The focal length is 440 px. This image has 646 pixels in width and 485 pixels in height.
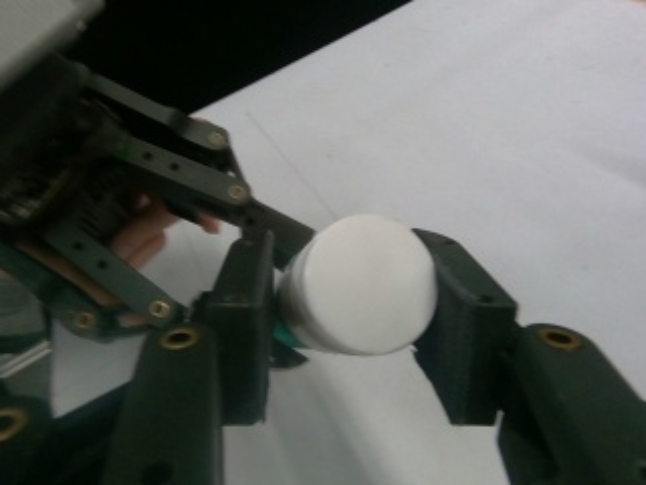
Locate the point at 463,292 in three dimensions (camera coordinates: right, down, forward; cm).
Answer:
(2.4, 0.9, 7.7)

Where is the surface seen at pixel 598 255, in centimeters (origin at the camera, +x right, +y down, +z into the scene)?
(13.1, 0.6, 21.4)

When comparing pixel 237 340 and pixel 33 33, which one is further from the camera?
pixel 33 33

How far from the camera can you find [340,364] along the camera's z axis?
0.214 meters

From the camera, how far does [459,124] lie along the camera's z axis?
0.310 meters

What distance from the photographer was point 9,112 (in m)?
0.125

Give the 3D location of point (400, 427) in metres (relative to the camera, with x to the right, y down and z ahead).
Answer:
(0.032, 0.078, 0.186)

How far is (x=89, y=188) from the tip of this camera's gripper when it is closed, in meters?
0.094

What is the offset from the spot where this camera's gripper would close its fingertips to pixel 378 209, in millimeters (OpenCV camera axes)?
(31, -27, 164)

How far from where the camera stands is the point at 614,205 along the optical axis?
231 mm

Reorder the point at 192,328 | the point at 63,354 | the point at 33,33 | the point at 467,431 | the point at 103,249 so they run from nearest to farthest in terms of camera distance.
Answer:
the point at 192,328 < the point at 33,33 < the point at 103,249 < the point at 467,431 < the point at 63,354

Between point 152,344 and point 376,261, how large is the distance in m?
0.043

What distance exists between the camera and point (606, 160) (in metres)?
0.252

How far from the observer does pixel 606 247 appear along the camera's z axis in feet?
0.709

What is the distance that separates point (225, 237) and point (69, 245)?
0.166 m

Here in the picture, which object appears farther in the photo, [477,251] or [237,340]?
[477,251]

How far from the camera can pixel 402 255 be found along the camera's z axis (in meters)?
0.087

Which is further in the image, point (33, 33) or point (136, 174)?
point (136, 174)

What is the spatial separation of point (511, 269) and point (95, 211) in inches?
7.44

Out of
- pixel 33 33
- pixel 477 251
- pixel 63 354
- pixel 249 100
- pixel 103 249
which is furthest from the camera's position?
pixel 249 100

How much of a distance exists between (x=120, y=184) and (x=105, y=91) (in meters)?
0.033

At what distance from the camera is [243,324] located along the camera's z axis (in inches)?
2.85

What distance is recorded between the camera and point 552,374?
62 millimetres

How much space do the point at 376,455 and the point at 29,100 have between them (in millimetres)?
181

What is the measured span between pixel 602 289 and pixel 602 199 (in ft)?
0.193

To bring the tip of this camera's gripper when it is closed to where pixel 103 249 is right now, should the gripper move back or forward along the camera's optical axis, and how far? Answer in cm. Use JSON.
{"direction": "forward", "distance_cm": 2.1}

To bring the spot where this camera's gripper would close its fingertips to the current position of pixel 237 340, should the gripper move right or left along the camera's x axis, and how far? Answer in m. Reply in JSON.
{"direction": "left", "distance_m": 0.018}
